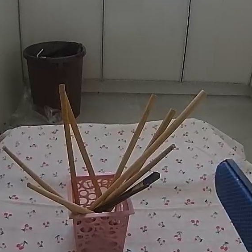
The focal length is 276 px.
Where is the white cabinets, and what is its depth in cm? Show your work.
Pixel: (145, 14)
Edges: (103, 12), (187, 15)
Size in the image = √((187 − 103)² + (15 − 12)²) = 84 px
Physical size ≈ 39.4 cm
Distance from the camera = focal length × physical size / size in the image = 276 × 39.4 / 84 = 129.5 cm
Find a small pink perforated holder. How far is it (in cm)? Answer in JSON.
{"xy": [104, 218], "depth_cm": 29.7}
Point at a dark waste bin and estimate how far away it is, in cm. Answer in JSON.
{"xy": [54, 76], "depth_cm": 105.3}
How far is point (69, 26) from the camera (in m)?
1.26
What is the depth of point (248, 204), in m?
0.08
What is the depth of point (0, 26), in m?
1.03
